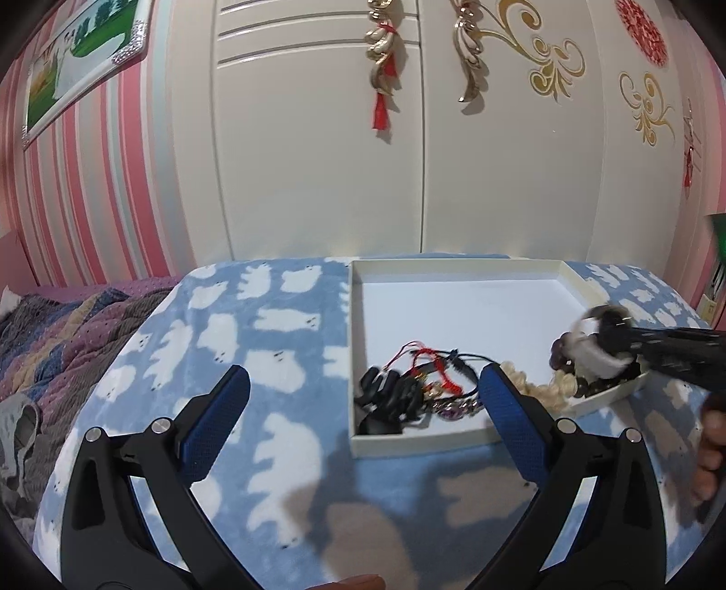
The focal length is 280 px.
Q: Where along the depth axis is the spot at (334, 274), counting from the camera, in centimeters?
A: 38.5
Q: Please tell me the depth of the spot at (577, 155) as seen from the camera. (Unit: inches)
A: 14.2
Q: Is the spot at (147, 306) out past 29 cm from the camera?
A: Yes
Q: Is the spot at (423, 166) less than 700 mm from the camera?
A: Yes
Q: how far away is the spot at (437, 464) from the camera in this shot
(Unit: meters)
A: 0.162
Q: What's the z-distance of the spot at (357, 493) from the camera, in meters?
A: 0.145
